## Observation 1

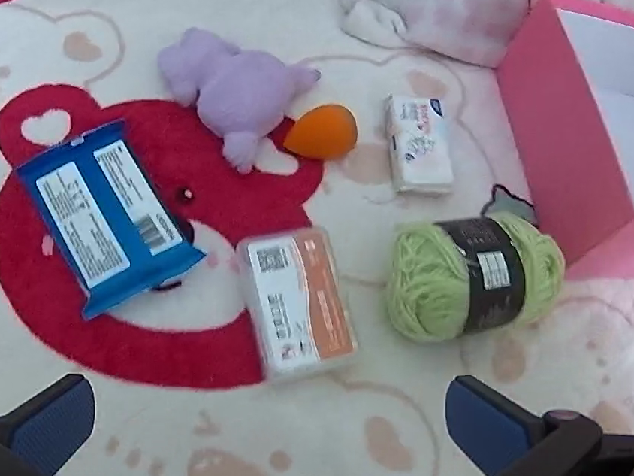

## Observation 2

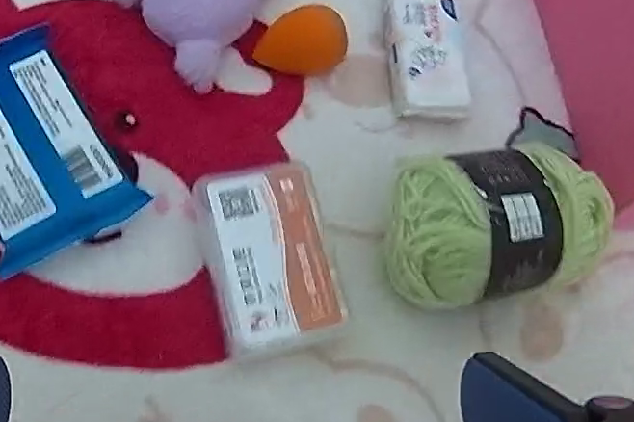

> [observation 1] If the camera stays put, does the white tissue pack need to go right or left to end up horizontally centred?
left
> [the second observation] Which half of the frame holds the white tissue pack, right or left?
right
